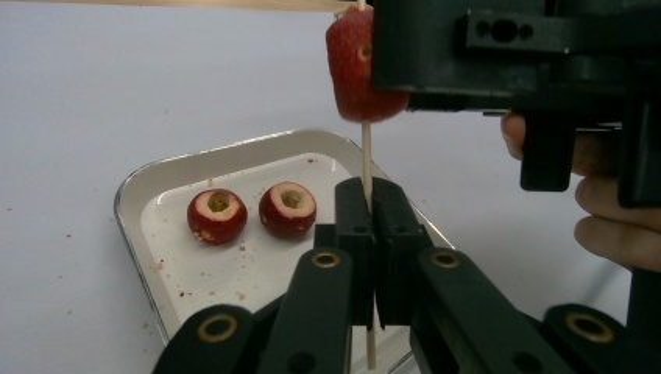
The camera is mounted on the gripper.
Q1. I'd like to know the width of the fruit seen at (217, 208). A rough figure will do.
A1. 3 centimetres

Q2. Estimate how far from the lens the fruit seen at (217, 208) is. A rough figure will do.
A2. 18 centimetres

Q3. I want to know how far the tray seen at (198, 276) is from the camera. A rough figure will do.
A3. 16 centimetres

